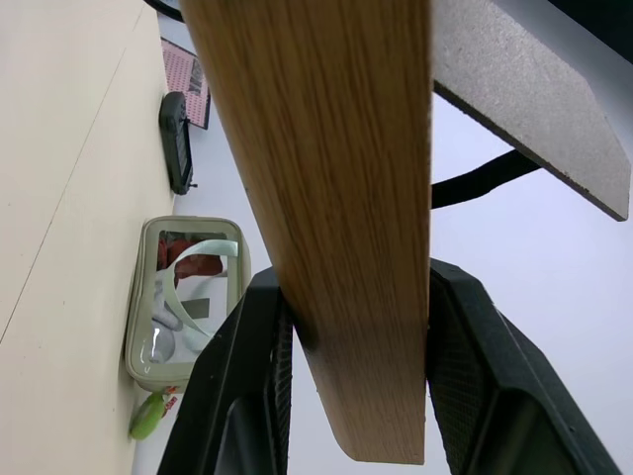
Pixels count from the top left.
I want to know how far the spot at [56, 168] is from the camera. Use centimeters. A rough figure will do. Spell it out.

twenty-nine centimetres

Checking: how far is the spot at [175, 433] from the spot at [440, 404]? Use centimeters. A rough figure will do. Spell it out.

five centimetres

Which one is more distant from the lens: the spot at [220, 332] or the spot at [214, 279]?

the spot at [214, 279]

Work out how far the spot at [175, 433] is from the camera's viewpoint. Use centimeters. A rough figure will do. Spell it out.

six centimetres

is the camera less than 8 centimetres away from the spot at [469, 344]
Write 1 for yes and 0 for no.

1

i need the depth for the spot at [440, 404]
Use centimeters. A rough figure will do. Spell it out.

eight centimetres

